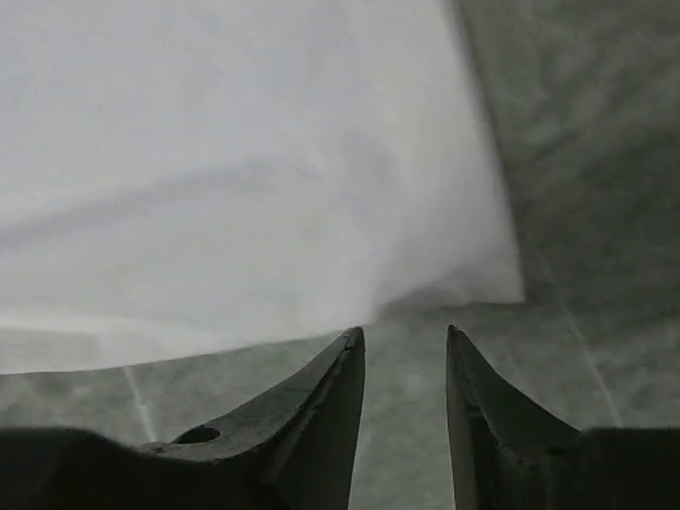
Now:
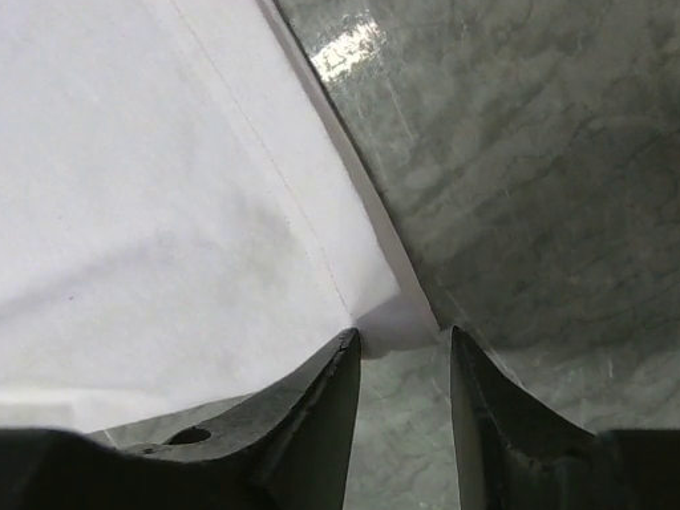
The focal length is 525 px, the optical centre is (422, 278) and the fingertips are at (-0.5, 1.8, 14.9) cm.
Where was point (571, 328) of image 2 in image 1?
[645, 296]
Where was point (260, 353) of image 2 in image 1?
[331, 297]
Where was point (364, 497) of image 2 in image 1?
[398, 457]
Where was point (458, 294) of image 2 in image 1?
[548, 253]
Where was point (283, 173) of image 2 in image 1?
[407, 113]
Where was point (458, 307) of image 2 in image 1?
[544, 266]
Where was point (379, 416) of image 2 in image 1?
[437, 373]
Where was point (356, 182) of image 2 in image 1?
[477, 131]
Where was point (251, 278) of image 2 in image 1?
[344, 215]
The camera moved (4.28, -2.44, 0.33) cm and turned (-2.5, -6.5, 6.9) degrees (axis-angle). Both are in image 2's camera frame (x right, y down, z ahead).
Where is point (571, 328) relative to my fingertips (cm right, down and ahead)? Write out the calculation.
Match in image 1: (645, 296)
Lens distortion: small
Without the rotation = (645, 296) rotated by (2.5, 6.5, -6.9) degrees = (718, 241)
Parallax in x = 718 - 571 = 147 px
Pixels from centre = 718 - 422 = 296 px
Depth = (focal length * move right - pixels from centre * move ahead) / parallax = (525 * 4.28 - 296 * 0.33) / 147 = (2247 - 97.68) / 147 = 2149.32 / 147 = 14.6 cm
Right of the camera = (x - centre x) * depth / focal length = (571 - 422) * 14.6 / 525 = 4.1 cm
Down from the camera = (y - centre y) * depth / focal length = (328 - 278) * 14.6 / 525 = 1.4 cm
From the fingertips = (right, down, depth) - fingertips = (4.1, 1.4, 14.6) - (-0.5, 1.8, 14.9) = (4.6, -0.4, -0.3) cm
Between the fingers? maybe
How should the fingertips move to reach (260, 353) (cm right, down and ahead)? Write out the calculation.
Match in image 1: (331, 297)
Lens distortion: small
Without the rotation = (331, 297) rotated by (2.5, 6.5, -6.9) degrees = (393, 281)
Parallax in x = 393 - 260 = 133 px
Pixels from centre = 393 - 422 = -29 px
Depth = (focal length * move right - pixels from centre * move ahead) / parallax = (525 * 4.28 - (-29) * 0.33) / 133 = (2247 - (-9.57)) / 133 = 2256.57 / 133 = 17.0 cm
Right of the camera = (x - centre x) * depth / focal length = (260 - 422) * 17.0 / 525 = -5.2 cm
Down from the camera = (y - centre y) * depth / focal length = (353 - 278) * 17.0 / 525 = 2.4 cm
From the fingertips = (right, down, depth) - fingertips = (-5.2, 2.4, 17.0) - (-0.5, 1.8, 14.9) = (-4.7, 0.6, 2.1) cm
Between the fingers? no
